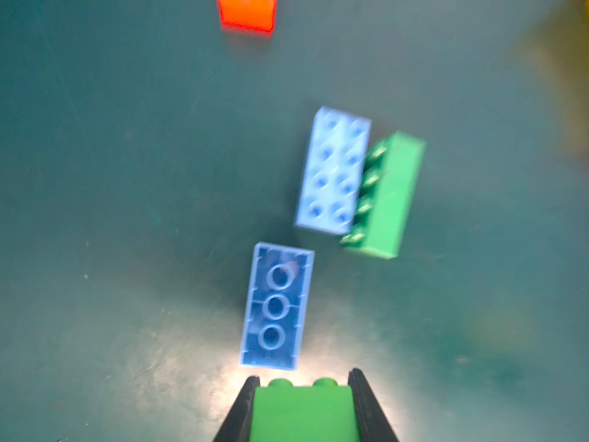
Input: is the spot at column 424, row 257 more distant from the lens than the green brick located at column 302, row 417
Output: Yes.
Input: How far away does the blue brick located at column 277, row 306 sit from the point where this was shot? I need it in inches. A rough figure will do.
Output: Depth: 5 in.
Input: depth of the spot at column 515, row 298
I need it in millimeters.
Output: 186 mm from the camera.
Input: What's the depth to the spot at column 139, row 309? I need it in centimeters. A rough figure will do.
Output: The spot at column 139, row 309 sits about 15 cm away.
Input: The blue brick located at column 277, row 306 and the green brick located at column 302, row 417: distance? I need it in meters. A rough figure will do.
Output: Straight line: 0.07 m.
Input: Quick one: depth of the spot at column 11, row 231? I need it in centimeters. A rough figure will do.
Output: The camera is 14 cm from the spot at column 11, row 231.
